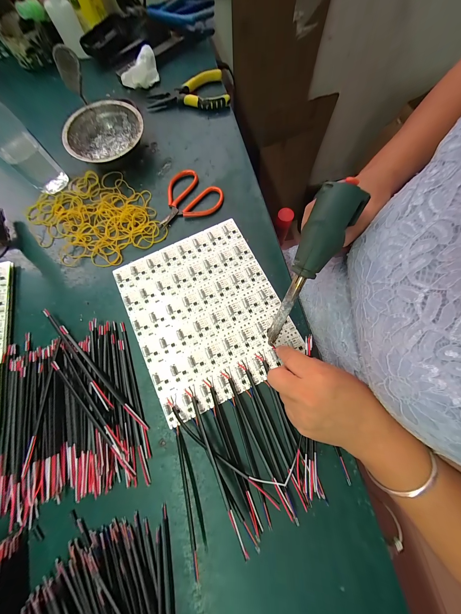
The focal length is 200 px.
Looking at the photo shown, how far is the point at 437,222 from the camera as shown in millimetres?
156

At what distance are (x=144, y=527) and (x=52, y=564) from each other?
10.0 centimetres

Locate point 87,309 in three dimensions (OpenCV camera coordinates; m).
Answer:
(-0.208, 0.004, 0.297)

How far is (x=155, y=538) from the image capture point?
0.739 ft

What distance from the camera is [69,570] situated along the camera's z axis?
0.216 metres

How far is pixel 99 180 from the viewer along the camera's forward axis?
34.8cm

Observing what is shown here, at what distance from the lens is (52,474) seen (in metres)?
0.238

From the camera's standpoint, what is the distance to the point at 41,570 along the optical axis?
0.220 metres

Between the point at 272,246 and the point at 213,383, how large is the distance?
21.7 cm

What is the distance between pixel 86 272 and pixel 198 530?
363mm

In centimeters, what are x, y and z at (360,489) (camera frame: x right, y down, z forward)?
(14.7, 20.8, 23.2)

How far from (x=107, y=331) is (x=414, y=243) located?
1.143 ft

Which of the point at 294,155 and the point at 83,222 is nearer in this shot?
the point at 83,222

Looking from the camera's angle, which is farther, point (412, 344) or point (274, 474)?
point (274, 474)

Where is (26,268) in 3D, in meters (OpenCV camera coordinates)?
(-0.314, -0.059, 0.313)

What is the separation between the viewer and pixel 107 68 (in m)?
0.404

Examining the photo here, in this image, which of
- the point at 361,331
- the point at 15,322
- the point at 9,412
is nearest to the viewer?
the point at 361,331

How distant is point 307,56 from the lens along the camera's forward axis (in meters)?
0.508

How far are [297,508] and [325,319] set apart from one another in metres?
0.219

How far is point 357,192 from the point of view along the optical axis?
0.176 metres

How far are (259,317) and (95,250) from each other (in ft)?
0.892

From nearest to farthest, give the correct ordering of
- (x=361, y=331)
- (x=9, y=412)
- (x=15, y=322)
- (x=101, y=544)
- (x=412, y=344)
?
1. (x=412, y=344)
2. (x=361, y=331)
3. (x=101, y=544)
4. (x=9, y=412)
5. (x=15, y=322)

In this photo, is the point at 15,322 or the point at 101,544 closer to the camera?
the point at 101,544
